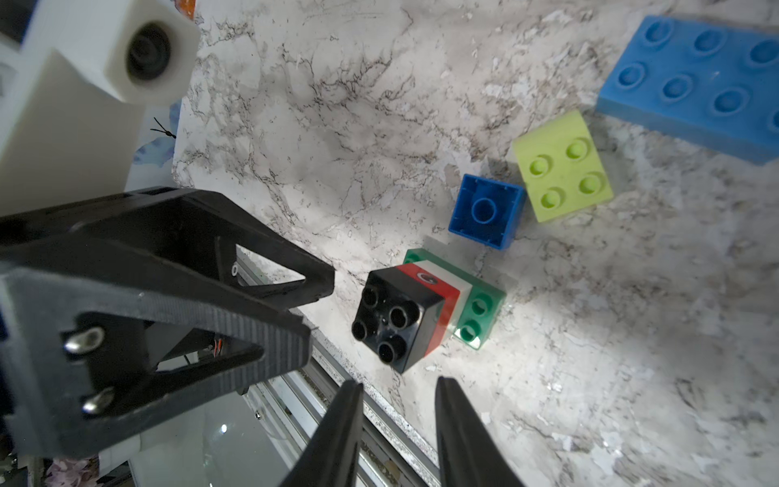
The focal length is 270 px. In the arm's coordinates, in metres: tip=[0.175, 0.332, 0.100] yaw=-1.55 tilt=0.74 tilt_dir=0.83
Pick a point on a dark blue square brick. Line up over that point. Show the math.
Dark blue square brick: at (491, 201)
Going straight down, the gripper lands at: (463, 340)
Error right in the picture ≈ 0.015 m
Error up in the picture ≈ 0.072 m
Picture right, in the arm's axes = (cos(yaw), sin(yaw)) = (cos(-1.55), sin(-1.55)) = (0.021, -1.000)
Picture up, in the arm's axes = (-sin(yaw), cos(yaw)) = (1.000, 0.021)
Move = error right * picture right + error up * picture up = 0.015 * (0.021, -1.000) + 0.072 * (1.000, 0.021) = (0.072, -0.013) m
Goal = tip + move = (0.175, 0.332) + (0.072, -0.013) = (0.247, 0.319) m
Distance to move = sqrt(0.072^2 + (-0.013)^2) = 0.073 m
Already lined up (within 0.02 m)? 0.073 >= 0.02, so no
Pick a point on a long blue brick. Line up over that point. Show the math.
Long blue brick: at (693, 78)
Going straight down, the gripper lands at: (463, 340)
Error right in the picture ≈ 0.092 m
Error up in the picture ≈ 0.110 m
Picture right, in the arm's axes = (cos(yaw), sin(yaw)) = (cos(-1.55), sin(-1.55)) = (0.021, -1.000)
Picture up, in the arm's axes = (-sin(yaw), cos(yaw)) = (1.000, 0.021)
Move = error right * picture right + error up * picture up = 0.092 * (0.021, -1.000) + 0.110 * (1.000, 0.021) = (0.112, -0.090) m
Goal = tip + move = (0.175, 0.332) + (0.112, -0.090) = (0.287, 0.242) m
Distance to move = sqrt(0.112^2 + (-0.090)^2) = 0.144 m
Already lined up (within 0.02 m)? 0.144 >= 0.02, so no
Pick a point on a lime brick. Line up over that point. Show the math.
Lime brick: at (561, 168)
Going straight down, the gripper lands at: (463, 340)
Error right in the picture ≈ 0.048 m
Error up in the picture ≈ 0.084 m
Picture right, in the arm's axes = (cos(yaw), sin(yaw)) = (cos(-1.55), sin(-1.55)) = (0.021, -1.000)
Picture up, in the arm's axes = (-sin(yaw), cos(yaw)) = (1.000, 0.021)
Move = error right * picture right + error up * picture up = 0.048 * (0.021, -1.000) + 0.084 * (1.000, 0.021) = (0.085, -0.046) m
Goal = tip + move = (0.175, 0.332) + (0.085, -0.046) = (0.260, 0.286) m
Distance to move = sqrt(0.085^2 + (-0.046)^2) = 0.097 m
Already lined up (within 0.02 m)? 0.097 >= 0.02, so no
